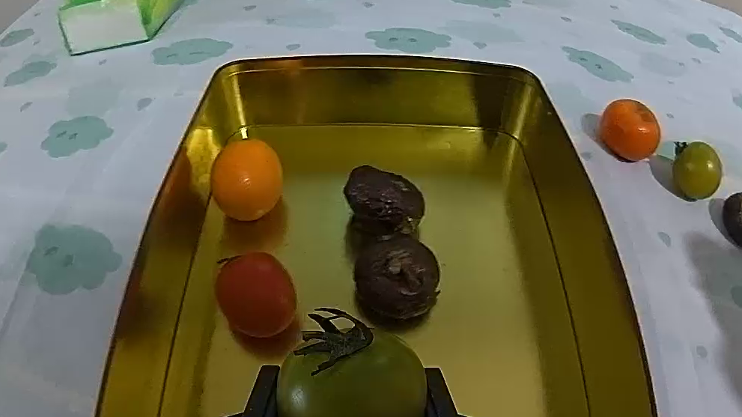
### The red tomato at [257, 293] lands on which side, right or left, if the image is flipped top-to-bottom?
Left

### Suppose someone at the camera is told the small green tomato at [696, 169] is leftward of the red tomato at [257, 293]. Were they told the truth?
No

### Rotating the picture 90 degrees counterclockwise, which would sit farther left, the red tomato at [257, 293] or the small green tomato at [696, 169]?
The small green tomato

